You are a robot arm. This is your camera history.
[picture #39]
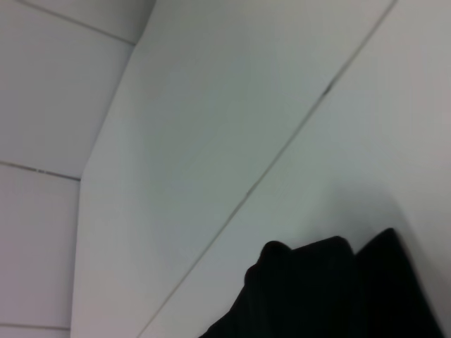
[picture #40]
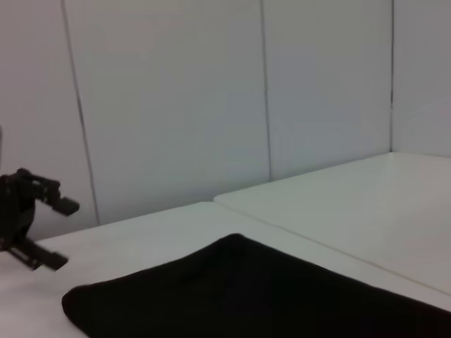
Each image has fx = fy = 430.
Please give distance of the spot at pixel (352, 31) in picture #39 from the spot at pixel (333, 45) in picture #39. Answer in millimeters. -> The distance is about 19 millimeters.
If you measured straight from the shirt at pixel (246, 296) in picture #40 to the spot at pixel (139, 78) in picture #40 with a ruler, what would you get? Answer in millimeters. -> Somewhere around 508 millimeters.
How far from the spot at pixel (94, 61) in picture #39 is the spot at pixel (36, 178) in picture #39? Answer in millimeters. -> About 344 millimeters apart.
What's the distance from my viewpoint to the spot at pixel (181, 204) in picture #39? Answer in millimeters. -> The camera is 507 millimeters from the spot at pixel (181, 204) in picture #39.
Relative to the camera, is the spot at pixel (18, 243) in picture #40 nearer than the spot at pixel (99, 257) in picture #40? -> Yes
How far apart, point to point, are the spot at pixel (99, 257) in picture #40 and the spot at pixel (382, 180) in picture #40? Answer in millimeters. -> Just about 592 millimeters.
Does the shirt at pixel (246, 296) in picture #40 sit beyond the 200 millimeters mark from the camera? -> Yes
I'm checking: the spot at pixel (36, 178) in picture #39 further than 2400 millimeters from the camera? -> No
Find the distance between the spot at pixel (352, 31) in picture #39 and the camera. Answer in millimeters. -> Maybe 303 millimeters.
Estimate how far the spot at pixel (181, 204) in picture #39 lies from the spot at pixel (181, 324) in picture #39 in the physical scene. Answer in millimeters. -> roughly 136 millimeters
